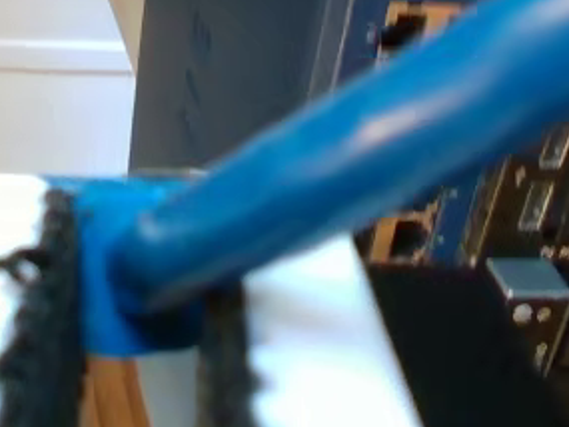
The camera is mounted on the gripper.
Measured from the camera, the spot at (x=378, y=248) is 316 mm away.
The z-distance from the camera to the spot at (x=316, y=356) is 84 mm.
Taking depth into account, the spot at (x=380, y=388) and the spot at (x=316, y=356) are 5 mm apart.
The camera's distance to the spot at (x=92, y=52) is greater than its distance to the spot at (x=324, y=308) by 3292 mm.
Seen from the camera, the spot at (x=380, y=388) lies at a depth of 81 mm.
